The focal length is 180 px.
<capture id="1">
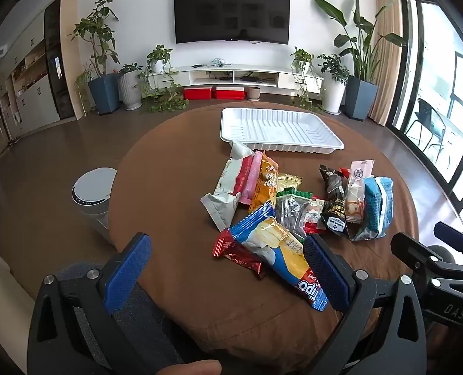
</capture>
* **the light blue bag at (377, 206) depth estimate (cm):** 16
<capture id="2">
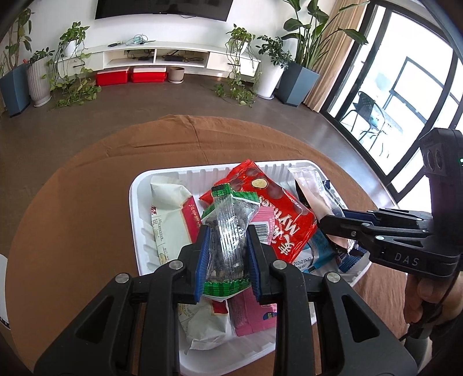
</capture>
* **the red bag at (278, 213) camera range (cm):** 14
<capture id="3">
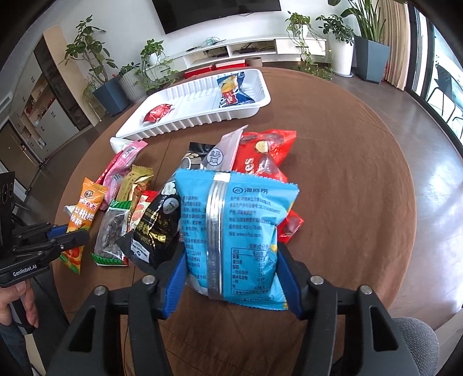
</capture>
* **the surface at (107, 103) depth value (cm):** 158
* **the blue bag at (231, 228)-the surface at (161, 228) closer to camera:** blue bag at (231, 228)
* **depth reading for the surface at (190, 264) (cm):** 10
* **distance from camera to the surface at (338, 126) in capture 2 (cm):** 202
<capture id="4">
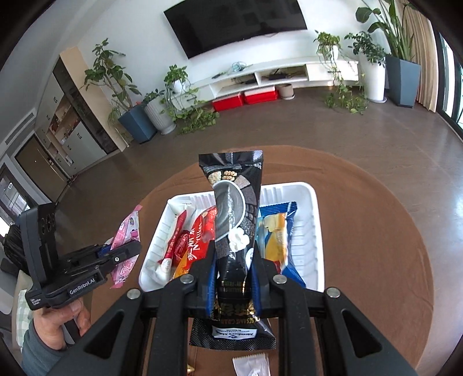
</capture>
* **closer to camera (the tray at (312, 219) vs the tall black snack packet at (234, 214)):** tall black snack packet
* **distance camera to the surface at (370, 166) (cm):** 77
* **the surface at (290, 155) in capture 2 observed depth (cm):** 31
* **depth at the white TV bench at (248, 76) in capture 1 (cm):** 183
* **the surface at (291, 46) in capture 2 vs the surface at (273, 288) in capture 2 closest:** surface at (273, 288) in capture 2
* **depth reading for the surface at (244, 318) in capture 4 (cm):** 8
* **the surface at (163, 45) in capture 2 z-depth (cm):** 112
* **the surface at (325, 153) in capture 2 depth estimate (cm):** 143
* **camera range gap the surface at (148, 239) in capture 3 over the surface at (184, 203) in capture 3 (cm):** 2
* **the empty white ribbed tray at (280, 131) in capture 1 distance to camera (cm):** 42
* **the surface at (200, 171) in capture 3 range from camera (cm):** 11
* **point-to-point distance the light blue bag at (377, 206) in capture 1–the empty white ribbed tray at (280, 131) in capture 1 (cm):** 31
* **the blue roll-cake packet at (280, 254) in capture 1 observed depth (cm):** 15
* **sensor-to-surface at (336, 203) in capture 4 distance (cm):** 24
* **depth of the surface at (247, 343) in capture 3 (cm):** 9
